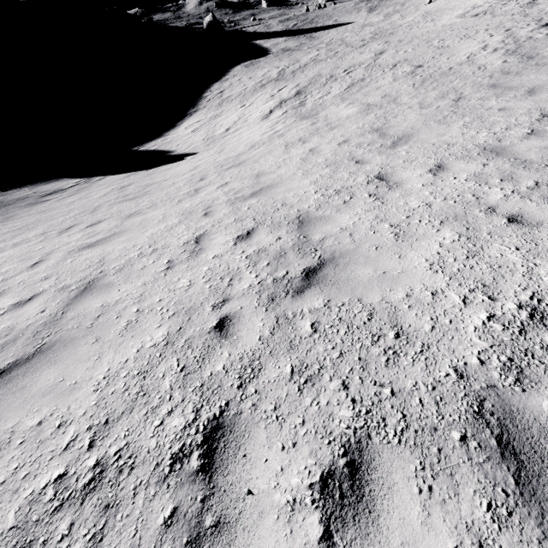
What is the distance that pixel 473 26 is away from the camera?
59.8 feet

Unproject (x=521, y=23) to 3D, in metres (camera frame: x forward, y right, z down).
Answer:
(15.01, 13.58, -13.72)

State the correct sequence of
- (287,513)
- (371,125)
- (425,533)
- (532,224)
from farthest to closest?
1. (371,125)
2. (532,224)
3. (287,513)
4. (425,533)

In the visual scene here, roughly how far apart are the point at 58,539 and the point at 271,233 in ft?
14.4

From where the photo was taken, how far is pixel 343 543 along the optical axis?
5.37 feet

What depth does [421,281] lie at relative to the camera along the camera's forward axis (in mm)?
3283

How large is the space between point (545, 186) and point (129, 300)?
6.58 m

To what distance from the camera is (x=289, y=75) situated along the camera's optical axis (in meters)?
25.5

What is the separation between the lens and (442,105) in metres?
9.06

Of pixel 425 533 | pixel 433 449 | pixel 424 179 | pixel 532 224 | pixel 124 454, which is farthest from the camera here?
pixel 424 179

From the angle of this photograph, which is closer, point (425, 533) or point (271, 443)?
point (425, 533)

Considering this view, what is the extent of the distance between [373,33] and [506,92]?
103 feet

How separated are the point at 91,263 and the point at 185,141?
54.8 ft

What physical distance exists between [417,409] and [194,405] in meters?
1.92

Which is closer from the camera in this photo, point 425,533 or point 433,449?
point 425,533

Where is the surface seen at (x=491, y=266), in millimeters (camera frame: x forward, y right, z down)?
(3168, 2510, -84)

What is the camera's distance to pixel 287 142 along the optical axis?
36.6ft

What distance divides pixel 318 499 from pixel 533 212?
14.4 feet

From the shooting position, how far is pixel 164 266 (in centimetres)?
500

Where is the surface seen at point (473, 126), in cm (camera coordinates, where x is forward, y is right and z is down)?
(689, 503, -371)

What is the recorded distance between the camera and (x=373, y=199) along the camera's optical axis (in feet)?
17.3

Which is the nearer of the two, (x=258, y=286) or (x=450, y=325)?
(x=450, y=325)

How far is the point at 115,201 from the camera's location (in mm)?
10570
